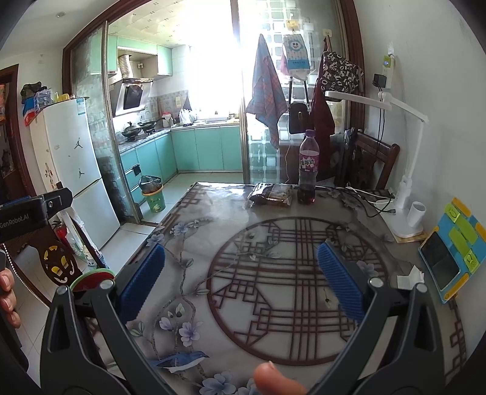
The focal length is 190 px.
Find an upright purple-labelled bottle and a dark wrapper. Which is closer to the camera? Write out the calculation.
Upright purple-labelled bottle: pixel (308, 165), depth ≈ 54.9 cm
Dark wrapper: pixel (272, 194), depth ≈ 62.9 cm
Compare the depths: 54.9 < 62.9
Answer: upright purple-labelled bottle
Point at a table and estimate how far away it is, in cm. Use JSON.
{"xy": [231, 213], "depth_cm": 60.7}
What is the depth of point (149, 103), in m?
2.79
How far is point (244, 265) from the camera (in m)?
0.41
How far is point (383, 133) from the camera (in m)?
0.67
